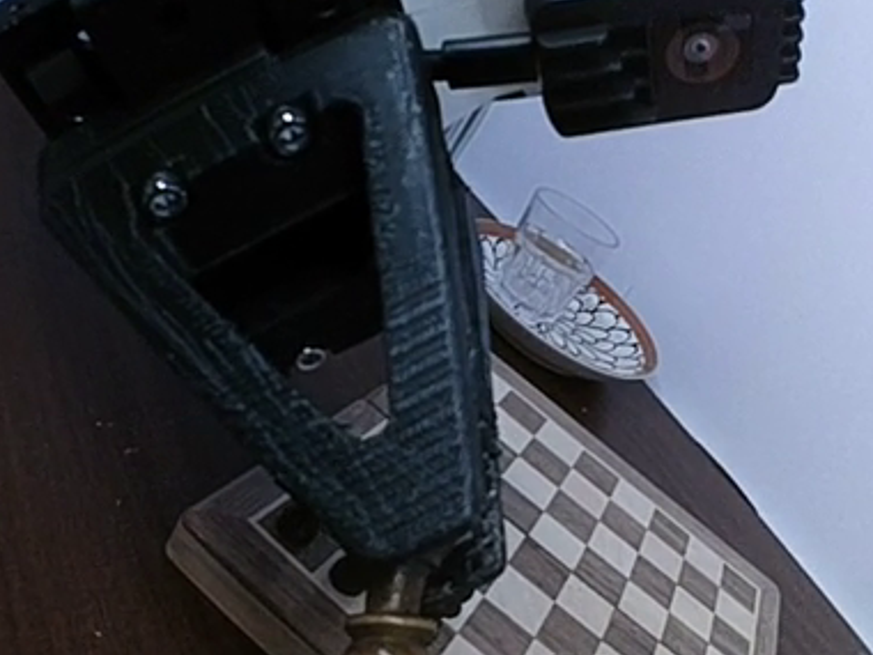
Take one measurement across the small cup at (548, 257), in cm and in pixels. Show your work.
Physical size ≈ 7.0 cm
Endpoints: (517, 232), (582, 286)
Size in the image = √((582 − 517)² + (286 − 232)²) = 85 px
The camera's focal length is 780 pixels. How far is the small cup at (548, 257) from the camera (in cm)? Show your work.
Distance = focal length × physical size ÷ size in the image = 780 × 7.0 ÷ 85 = 64.2 cm
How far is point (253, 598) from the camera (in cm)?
27.6
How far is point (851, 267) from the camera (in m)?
0.596
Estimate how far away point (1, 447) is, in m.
0.289
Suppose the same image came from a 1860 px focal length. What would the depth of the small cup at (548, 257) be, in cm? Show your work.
Distance = focal length × physical size ÷ size in the image = 1860 × 7.0 ÷ 85 = 153.2 cm
